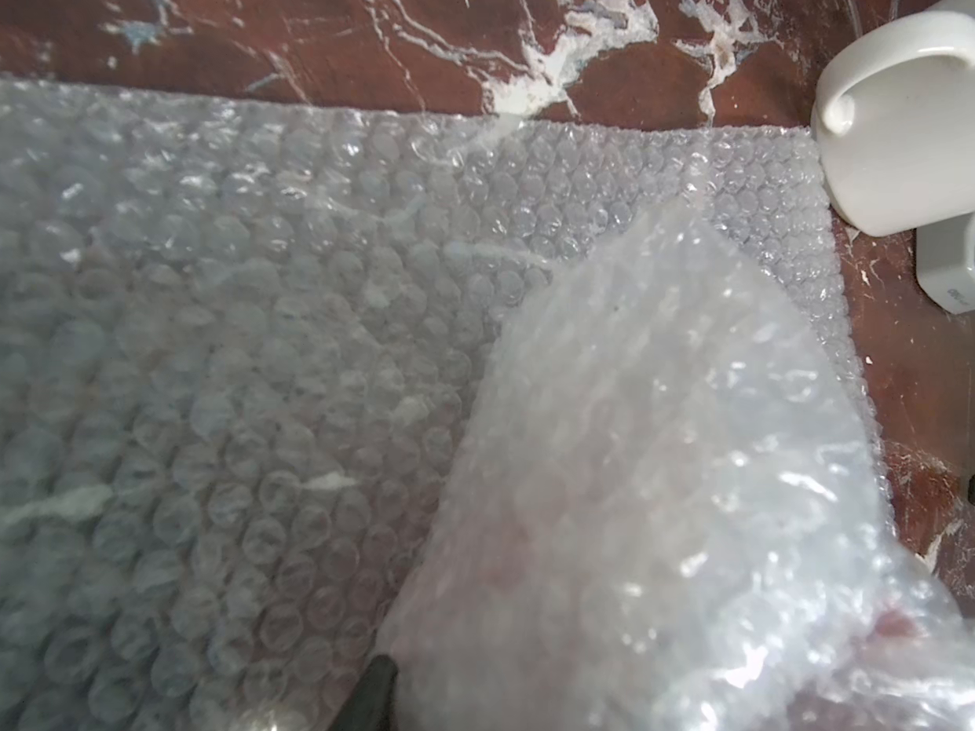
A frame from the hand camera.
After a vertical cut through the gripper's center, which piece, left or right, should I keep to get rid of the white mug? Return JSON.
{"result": "left"}
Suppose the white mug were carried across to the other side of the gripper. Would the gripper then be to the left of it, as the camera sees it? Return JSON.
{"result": "no"}
